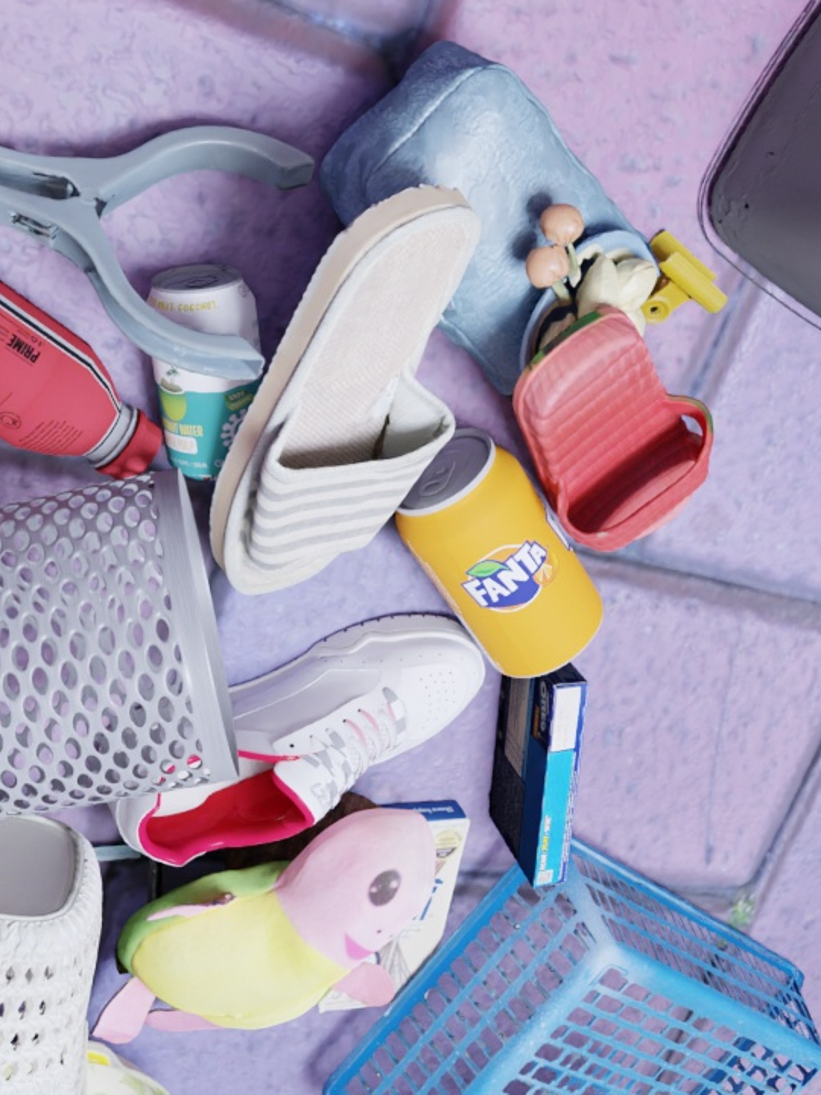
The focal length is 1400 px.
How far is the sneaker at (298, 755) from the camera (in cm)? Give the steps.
Opposite edges: (140, 854), (456, 621)
Real size across the line of sight: about 22.7 cm
Size in the image = sqrt((456 - 140)^2 + (854 - 621)^2) = 393 px
Distance from the camera = focal length * real size / size in the image = 1400 * 22.7 / 393 = 80.9 cm
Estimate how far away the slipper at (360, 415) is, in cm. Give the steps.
Opposite edges: (462, 194), (262, 594)
Real size across the line of sight: about 22.2 cm
Size in the image = sqrt((462 - 262)^2 + (594 - 194)^2) = 447 px
Distance from the camera = focal length * real size / size in the image = 1400 * 22.2 / 447 = 69.5 cm
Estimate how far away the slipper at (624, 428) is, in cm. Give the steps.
Opposite edges: (535, 357), (673, 514)
Real size across the line of sight: about 11.7 cm
Size in the image = sqrt((673 - 535)^2 + (514 - 357)^2) = 209 px
Distance from the camera = focal length * real size / size in the image = 1400 * 11.7 / 209 = 78.4 cm
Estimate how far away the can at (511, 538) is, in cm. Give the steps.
Opposite edges: (432, 459), (572, 660)
Real size across the line of sight: about 14.3 cm
Size in the image = sqrt((572 - 432)^2 + (660 - 459)^2) = 245 px
Distance from the camera = focal length * real size / size in the image = 1400 * 14.3 / 245 = 81.7 cm
